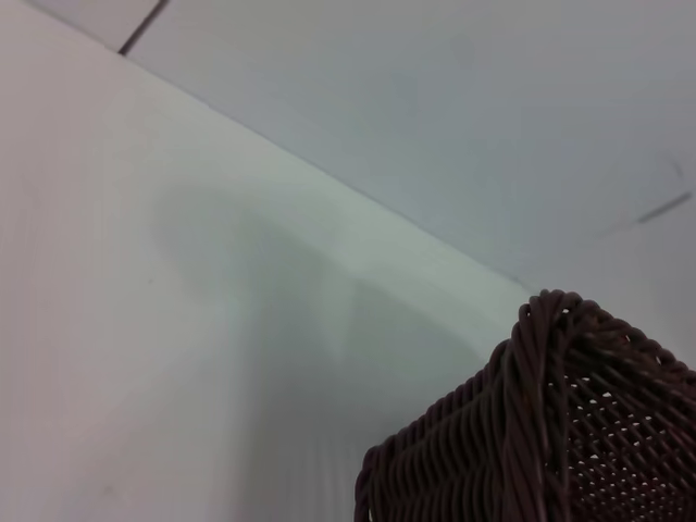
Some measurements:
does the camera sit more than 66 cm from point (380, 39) No
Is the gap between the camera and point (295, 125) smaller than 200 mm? No
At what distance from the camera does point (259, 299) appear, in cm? 37.5 cm
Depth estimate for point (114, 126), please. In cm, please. 36.4 cm
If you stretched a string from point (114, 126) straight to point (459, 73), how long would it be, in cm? 20.1 cm
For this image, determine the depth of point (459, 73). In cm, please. 39.8 cm
